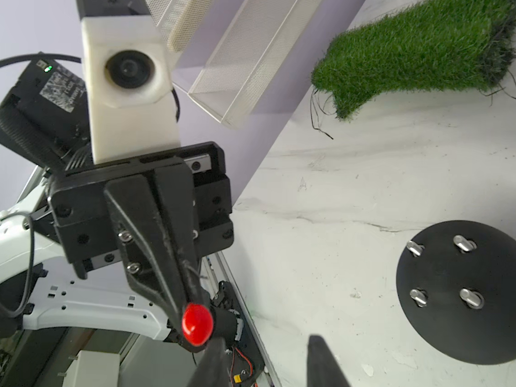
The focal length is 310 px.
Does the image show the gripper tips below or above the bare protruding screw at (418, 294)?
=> Below.
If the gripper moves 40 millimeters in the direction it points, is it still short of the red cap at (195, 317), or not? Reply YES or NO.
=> NO.
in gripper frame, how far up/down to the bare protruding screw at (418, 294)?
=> Down by 114 millimeters.
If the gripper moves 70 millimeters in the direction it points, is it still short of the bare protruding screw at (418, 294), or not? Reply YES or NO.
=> YES.
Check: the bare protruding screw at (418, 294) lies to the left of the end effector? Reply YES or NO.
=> NO.
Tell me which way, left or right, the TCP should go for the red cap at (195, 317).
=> Left.
